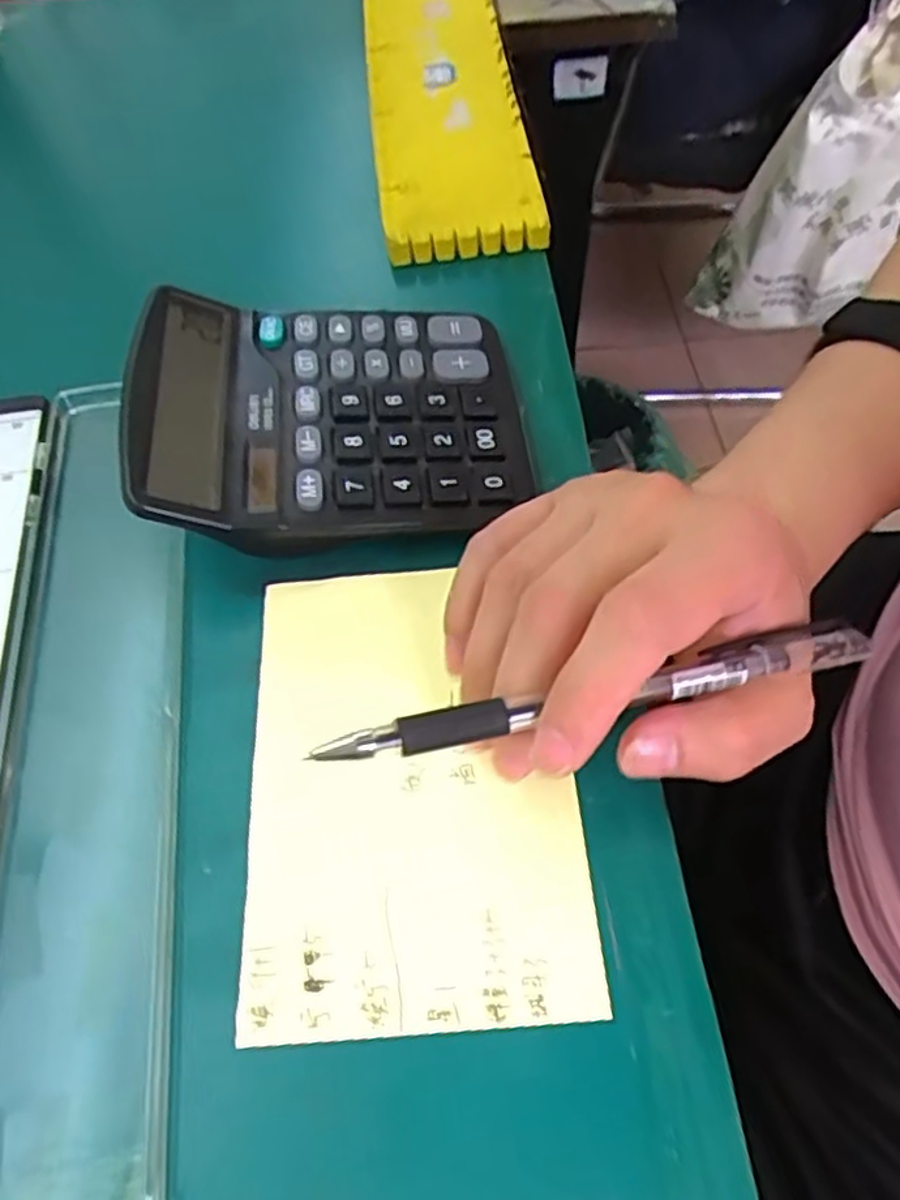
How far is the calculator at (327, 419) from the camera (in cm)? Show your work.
Opposite edges: (120, 411), (528, 450)
Actual span across the line of sight: about 15.8 cm
Apparent span = sqrt((528 - 120)^2 + (450 - 411)^2) = 410 px
Focal length: about 800 px
Distance = focal length * actual span / apparent span = 800 * 15.8 / 410 = 30.8 cm
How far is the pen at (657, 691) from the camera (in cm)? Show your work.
Opposite edges: (307, 757), (867, 636)
Actual span across the line of sight: about 15.7 cm
Apparent span = sqrt((867 - 307)^2 + (757 - 636)^2) = 573 px
Distance = focal length * actual span / apparent span = 800 * 15.7 / 573 = 21.9 cm
